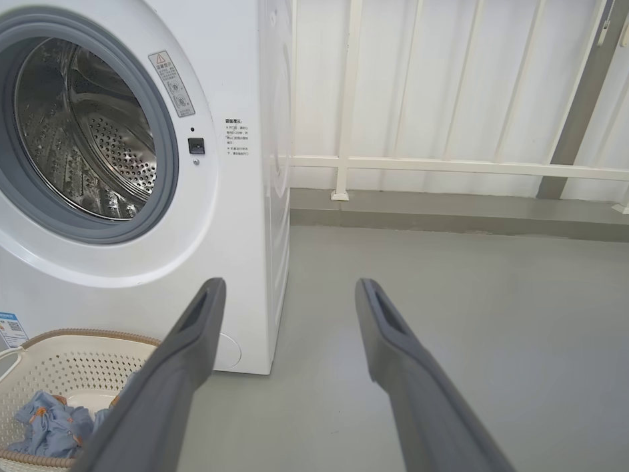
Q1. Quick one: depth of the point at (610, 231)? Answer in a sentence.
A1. The range from the camera to the point at (610, 231) is 1.232 meters.

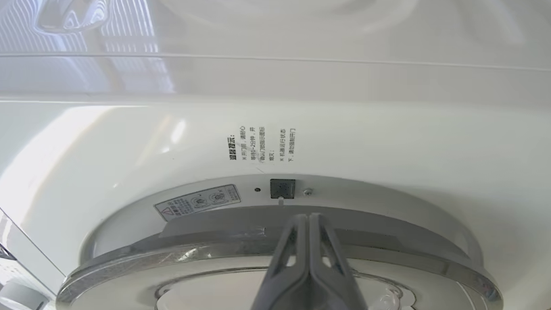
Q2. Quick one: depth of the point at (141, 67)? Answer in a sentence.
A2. The range from the camera to the point at (141, 67) is 0.217 meters.

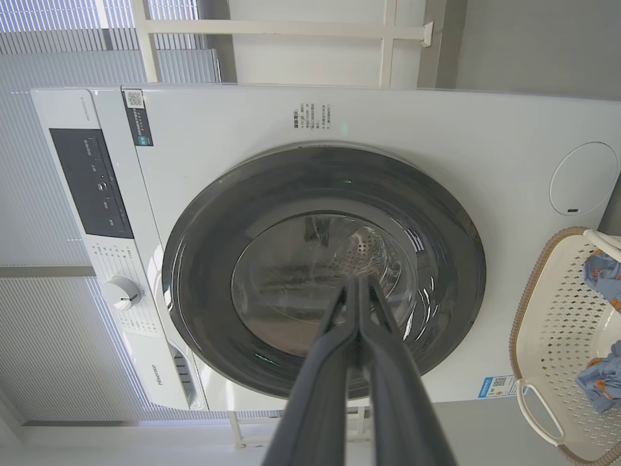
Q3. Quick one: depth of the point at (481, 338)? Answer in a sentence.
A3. The range from the camera to the point at (481, 338) is 0.538 meters.

